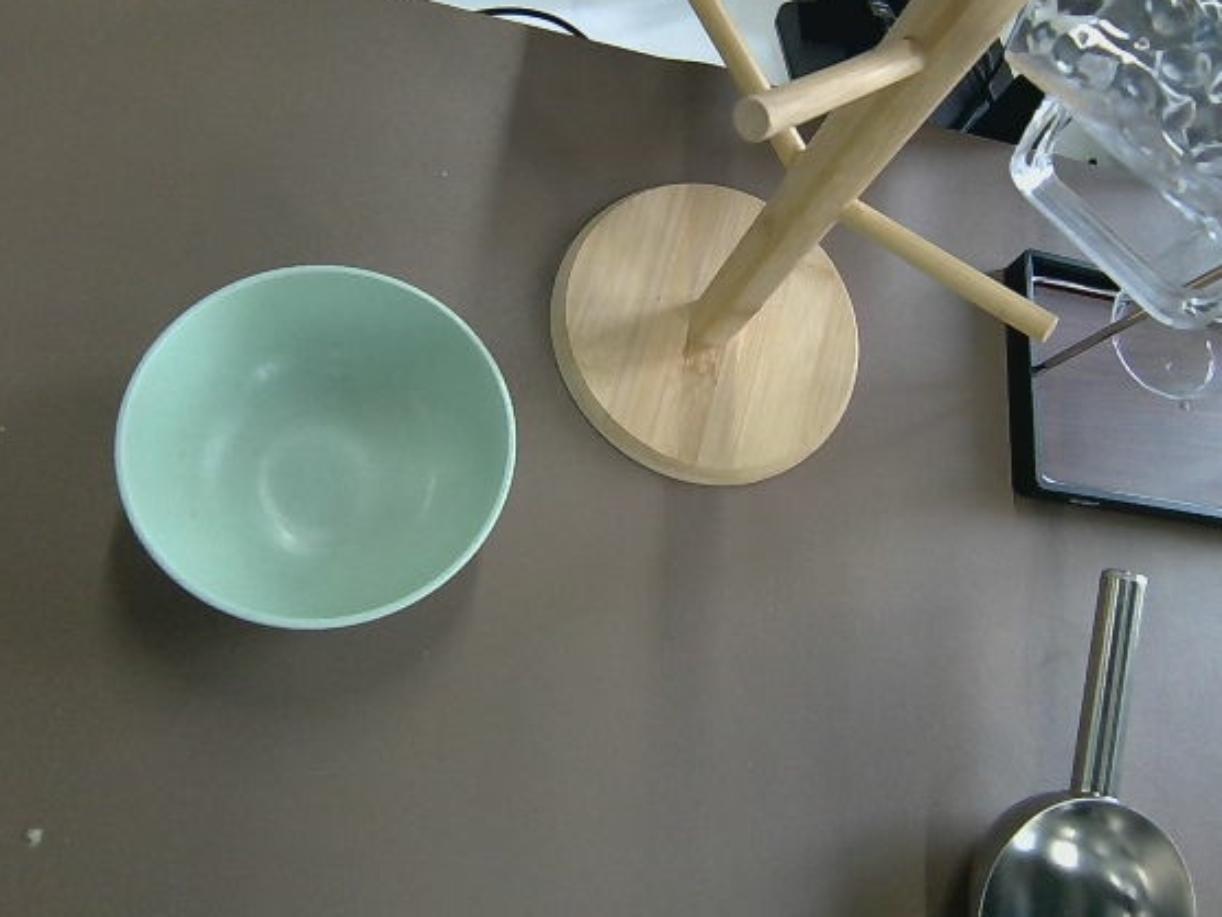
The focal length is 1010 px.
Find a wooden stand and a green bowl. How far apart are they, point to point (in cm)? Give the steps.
Wooden stand: at (705, 334), depth: about 45.5 cm
Green bowl: at (319, 433), depth: about 40.2 cm
Gap in the image plane: about 16.0 cm
Depth gap = 45.5 - 40.2 = 5.3 cm
Distance = sqrt(gap in the image plane^2 + depth gap^2) = sqrt(16.0^2 + 5.3^2) = 16.9 cm
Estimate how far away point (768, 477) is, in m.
0.462
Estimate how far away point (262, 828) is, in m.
0.363
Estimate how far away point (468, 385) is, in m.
0.391
